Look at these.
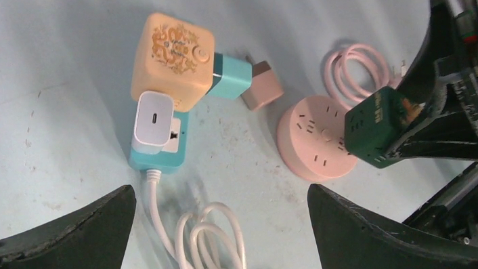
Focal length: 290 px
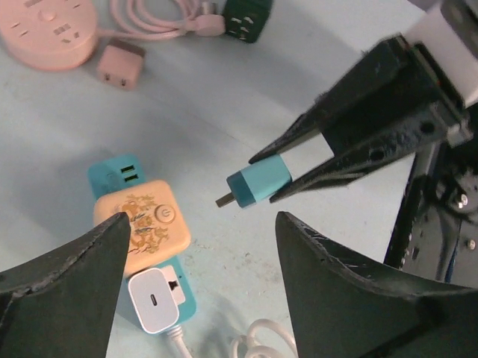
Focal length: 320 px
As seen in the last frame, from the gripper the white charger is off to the left.
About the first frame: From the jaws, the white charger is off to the left as seen in the photo.
